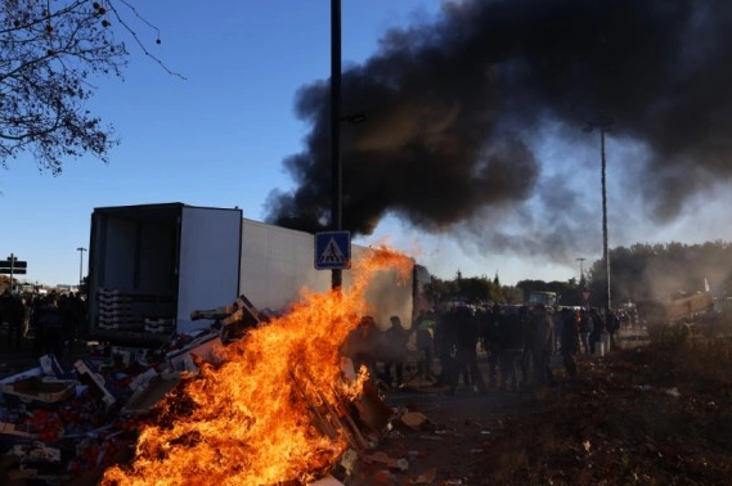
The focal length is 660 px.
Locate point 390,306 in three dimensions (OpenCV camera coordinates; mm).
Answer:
(679, 1766, 18401)

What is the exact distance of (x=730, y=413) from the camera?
31.8 feet

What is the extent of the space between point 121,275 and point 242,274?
2.75 meters

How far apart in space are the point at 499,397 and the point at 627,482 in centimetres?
564

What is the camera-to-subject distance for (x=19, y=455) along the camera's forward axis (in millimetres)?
5744

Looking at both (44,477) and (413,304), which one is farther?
(413,304)

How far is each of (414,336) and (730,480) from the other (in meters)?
9.94

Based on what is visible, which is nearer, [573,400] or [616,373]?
[573,400]

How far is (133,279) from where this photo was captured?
13.2 m

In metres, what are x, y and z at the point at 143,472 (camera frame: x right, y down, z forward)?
(-1.80, 1.86, 5.44)

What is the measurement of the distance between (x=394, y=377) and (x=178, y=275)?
5.43 metres

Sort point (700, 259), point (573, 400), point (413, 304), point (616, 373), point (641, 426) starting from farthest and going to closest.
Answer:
point (700, 259) → point (413, 304) → point (616, 373) → point (573, 400) → point (641, 426)

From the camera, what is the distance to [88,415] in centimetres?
706

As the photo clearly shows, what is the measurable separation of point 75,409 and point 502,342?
8.23 m

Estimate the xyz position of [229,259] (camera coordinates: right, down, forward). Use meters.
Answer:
(-2.39, 0.28, 11.71)

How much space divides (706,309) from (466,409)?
100ft

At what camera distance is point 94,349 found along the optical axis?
1359cm

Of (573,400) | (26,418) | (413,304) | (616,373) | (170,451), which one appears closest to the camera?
(170,451)

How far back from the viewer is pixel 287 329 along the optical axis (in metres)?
7.43

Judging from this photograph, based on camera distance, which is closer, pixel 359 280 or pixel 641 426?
pixel 641 426

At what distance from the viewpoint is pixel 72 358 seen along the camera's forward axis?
16.6 m

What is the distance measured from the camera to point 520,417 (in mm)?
9530

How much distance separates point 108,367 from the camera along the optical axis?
8880 mm
